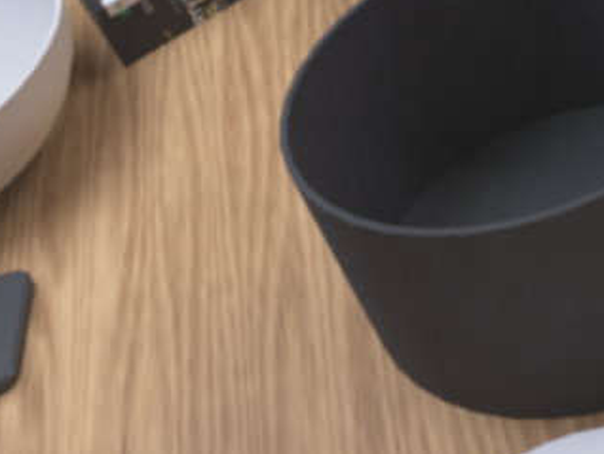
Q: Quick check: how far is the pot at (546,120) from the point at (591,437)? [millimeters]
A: 192
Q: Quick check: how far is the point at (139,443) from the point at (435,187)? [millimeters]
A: 162
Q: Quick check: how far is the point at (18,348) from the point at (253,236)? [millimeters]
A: 114
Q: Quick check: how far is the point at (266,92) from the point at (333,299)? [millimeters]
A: 159
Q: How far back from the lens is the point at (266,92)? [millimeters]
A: 782
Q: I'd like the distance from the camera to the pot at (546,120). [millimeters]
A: 683
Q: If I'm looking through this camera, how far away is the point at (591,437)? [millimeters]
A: 527
